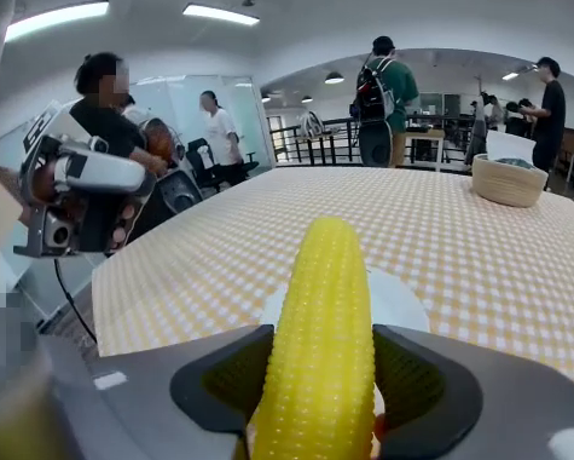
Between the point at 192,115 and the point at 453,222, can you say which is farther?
the point at 192,115

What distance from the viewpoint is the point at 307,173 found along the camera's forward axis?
2.162 ft

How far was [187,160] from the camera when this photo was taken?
2.78 metres

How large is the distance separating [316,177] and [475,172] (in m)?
0.46

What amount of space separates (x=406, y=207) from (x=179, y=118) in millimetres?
3660

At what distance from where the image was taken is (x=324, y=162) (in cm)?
355.2

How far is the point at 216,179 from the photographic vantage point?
9.323 feet

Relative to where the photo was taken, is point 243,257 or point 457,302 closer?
point 457,302

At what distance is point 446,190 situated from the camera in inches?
13.05

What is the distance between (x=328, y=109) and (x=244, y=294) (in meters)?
5.50

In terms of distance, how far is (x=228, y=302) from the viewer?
0.21 meters

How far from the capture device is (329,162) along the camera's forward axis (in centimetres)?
378.0

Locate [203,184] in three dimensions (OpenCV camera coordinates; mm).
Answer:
(-1339, -713, 2833)

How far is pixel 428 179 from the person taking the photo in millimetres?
406

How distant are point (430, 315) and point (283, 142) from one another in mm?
5124

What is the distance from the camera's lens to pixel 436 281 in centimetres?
15.5

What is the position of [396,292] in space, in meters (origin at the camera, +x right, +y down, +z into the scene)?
(0.108, 0.063, 0.155)

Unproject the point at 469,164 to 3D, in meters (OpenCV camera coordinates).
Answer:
(2.684, -1.039, 1.818)

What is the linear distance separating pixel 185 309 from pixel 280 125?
5736 mm

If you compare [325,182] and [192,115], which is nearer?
[325,182]

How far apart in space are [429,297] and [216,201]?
599 millimetres

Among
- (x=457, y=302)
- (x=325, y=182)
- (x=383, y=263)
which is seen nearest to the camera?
(x=457, y=302)

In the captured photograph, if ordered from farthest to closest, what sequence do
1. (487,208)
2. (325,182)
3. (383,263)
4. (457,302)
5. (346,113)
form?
1. (346,113)
2. (325,182)
3. (487,208)
4. (383,263)
5. (457,302)
